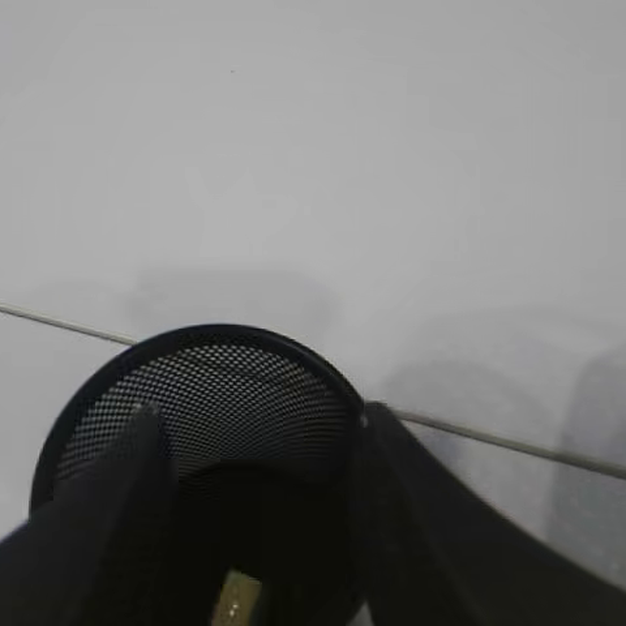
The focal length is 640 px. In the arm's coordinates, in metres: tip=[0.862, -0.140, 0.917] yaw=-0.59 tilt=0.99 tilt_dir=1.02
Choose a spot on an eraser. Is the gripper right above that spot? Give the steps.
Eraser: pixel (243, 600)
Going straight down, the gripper lands at: (269, 550)
Gap right in the picture ≈ -0.009 m
Gap up in the picture ≈ -0.018 m
Picture right, in the arm's axes = (cos(yaw), sin(yaw)) = (cos(-0.59), sin(-0.59)) = (0.831, -0.556)
Picture up, in the arm's axes = (-sin(yaw), cos(yaw)) = (0.556, 0.831)
Move = gap right * picture right + gap up * picture up = -0.009 * (0.831, -0.556) + (-0.018) * (0.556, 0.831) = (-0.017, -0.010) m
New position = tip + move = (0.862, -0.140) + (-0.017, -0.010) = (0.845, -0.150) m
Distance to move = sqrt((-0.017)^2 + (-0.010)^2) = 0.01972 m
Lined up (within 0.02 m)? 0.01972 < 0.02, so yes
